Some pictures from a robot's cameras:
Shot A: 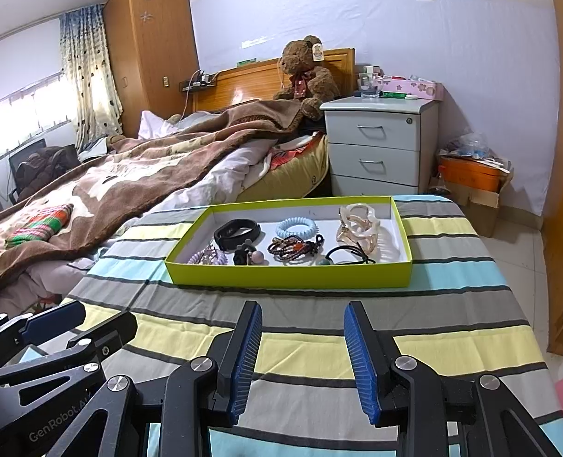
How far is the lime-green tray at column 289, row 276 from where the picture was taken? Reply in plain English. Estimated at 289 millimetres.
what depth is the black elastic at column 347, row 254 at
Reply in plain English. Close to 333 millimetres.
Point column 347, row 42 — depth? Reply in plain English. 1304 millimetres, roughly.
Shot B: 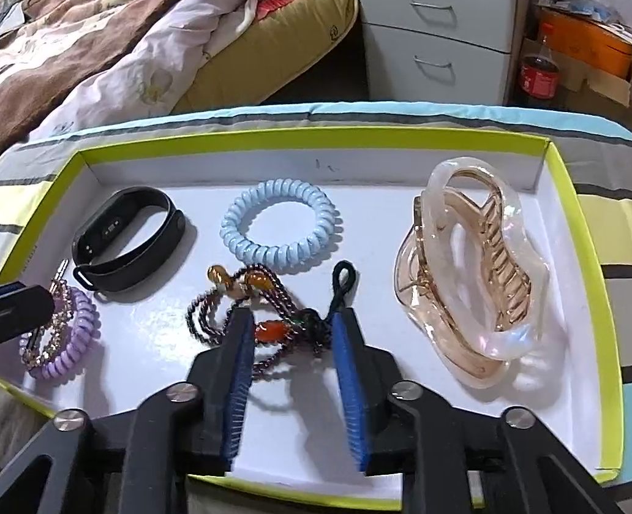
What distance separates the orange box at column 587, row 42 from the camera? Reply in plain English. 666 millimetres, roughly.
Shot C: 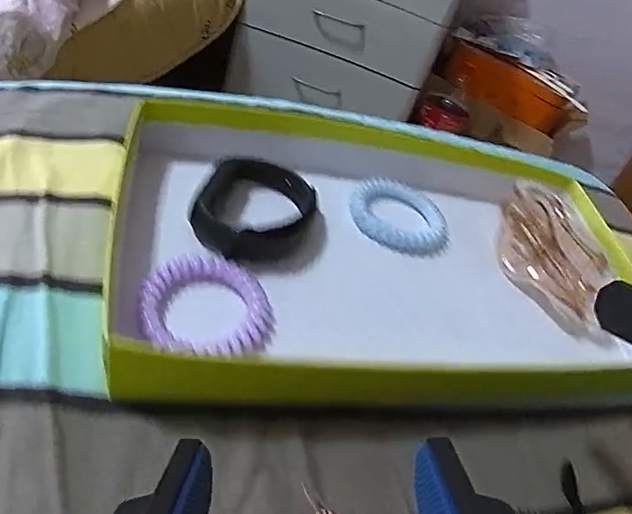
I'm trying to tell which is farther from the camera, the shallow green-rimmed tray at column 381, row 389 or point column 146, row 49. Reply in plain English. Point column 146, row 49 is further.
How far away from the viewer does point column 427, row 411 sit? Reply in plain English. It's 215 millimetres away.
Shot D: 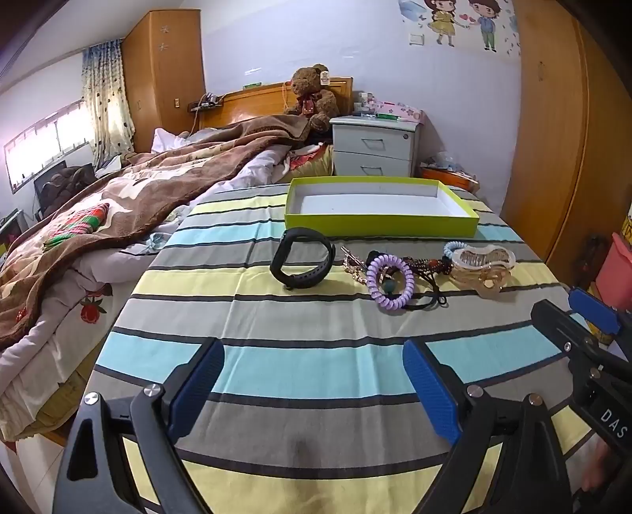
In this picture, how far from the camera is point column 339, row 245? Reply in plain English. It's about 297 millimetres away.
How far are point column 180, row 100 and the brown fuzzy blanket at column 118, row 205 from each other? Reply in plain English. 1638 millimetres
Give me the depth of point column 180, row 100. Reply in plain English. That's 1536 millimetres.
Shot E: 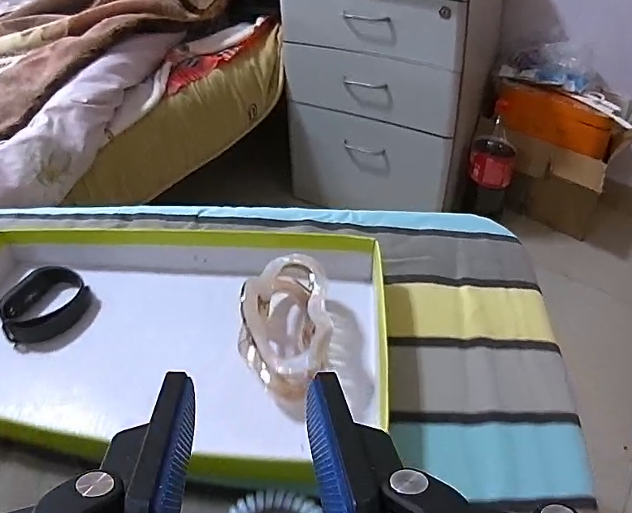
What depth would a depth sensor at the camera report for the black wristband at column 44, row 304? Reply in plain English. 309 millimetres or so.
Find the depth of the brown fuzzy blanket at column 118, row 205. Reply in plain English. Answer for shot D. 664 millimetres from the camera.
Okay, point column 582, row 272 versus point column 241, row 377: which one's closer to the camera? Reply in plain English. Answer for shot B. Looks like point column 241, row 377.
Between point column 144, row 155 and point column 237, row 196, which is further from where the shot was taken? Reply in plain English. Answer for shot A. Point column 144, row 155 is more distant.
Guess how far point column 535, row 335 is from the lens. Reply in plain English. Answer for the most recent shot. It's about 296 millimetres away.
